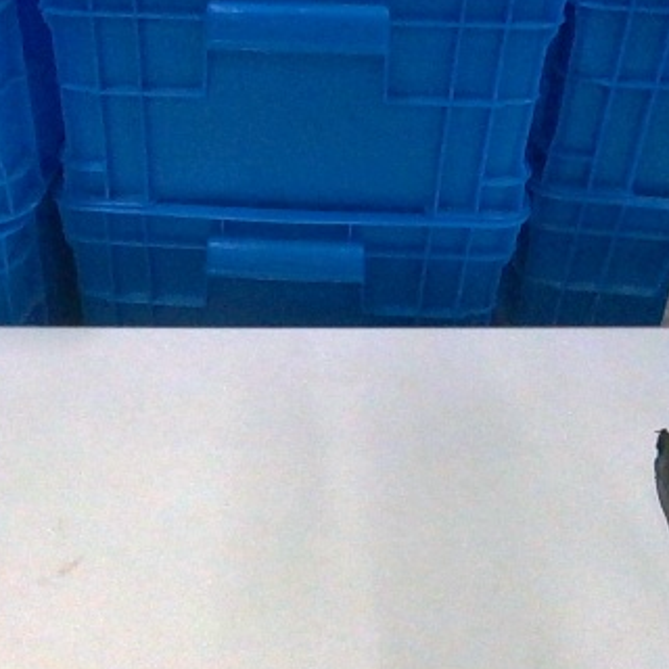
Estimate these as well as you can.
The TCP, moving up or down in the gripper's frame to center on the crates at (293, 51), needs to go 8.5 cm down.
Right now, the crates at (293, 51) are 39.4 cm from the gripper tips.
